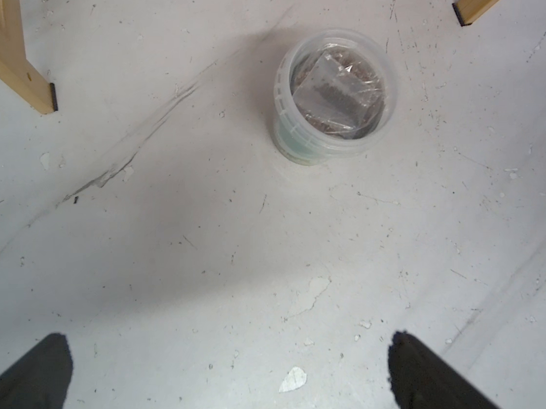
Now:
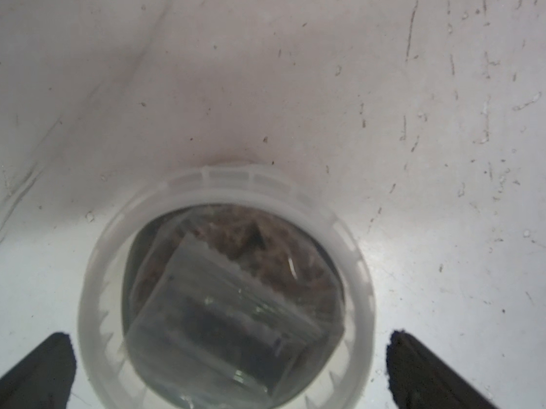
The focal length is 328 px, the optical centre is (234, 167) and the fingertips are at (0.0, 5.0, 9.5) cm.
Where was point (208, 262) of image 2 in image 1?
[333, 62]
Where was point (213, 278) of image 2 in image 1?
[335, 69]
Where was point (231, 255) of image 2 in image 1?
[341, 64]
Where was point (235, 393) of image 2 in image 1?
[341, 120]
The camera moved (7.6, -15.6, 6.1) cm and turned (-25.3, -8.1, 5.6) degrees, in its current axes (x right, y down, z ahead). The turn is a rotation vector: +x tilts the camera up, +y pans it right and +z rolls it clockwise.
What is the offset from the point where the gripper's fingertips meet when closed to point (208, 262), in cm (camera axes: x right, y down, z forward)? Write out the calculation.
Match in image 1: (333, 62)
Lens distortion: small
Without the rotation = (333, 62) rotated by (25.3, 8.1, -5.6) degrees = (405, -173)
Parallax in y = -173 - 262 = -435 px
Pixels from centre = -173 - 167 = -340 px
Depth = (focal length · move down - pixels from centre · move ahead) / parallax = (328 · (-15.6) - (-340) · 6.1) / (-435) = (-5116.8 - (-2074)) / (-435) = -3042.8 / (-435) = 7.0 cm
Right of the camera = (x - centre x) · depth / focal length = (208 - 234) · 7.0 / 328 = -0.6 cm
Down from the camera = (y - centre y) · depth / focal length = (262 - 167) · 7.0 / 328 = 2.0 cm
Offset = (right, down, depth) - fingertips = (-0.6, 2.0, 7.0) - (0.0, 5.0, 9.5) = (-0.6, -3.0, -2.5) cm
Between the fingers? no
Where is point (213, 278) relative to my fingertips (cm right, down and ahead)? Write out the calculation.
Match in image 1: (335, 69)
Lens distortion: small
Without the rotation = (335, 69) rotated by (25.3, 8.1, -5.6) degrees = (407, -161)
Parallax in y = -161 - 278 = -439 px
Pixels from centre = -161 - 167 = -328 px
Depth = (focal length · move down - pixels from centre · move ahead) / parallax = (328 · (-15.6) - (-328) · 6.1) / (-439) = (-5116.8 - (-2000.8)) / (-439) = -3116 / (-439) = 7.1 cm
Right of the camera = (x - centre x) · depth / focal length = (213 - 234) · 7.1 / 328 = -0.5 cm
Down from the camera = (y - centre y) · depth / focal length = (278 - 167) · 7.1 / 328 = 2.4 cm
Offset = (right, down, depth) - fingertips = (-0.5, 2.4, 7.1) - (0.0, 5.0, 9.5) = (-0.5, -2.6, -2.4) cm
Between the fingers? no
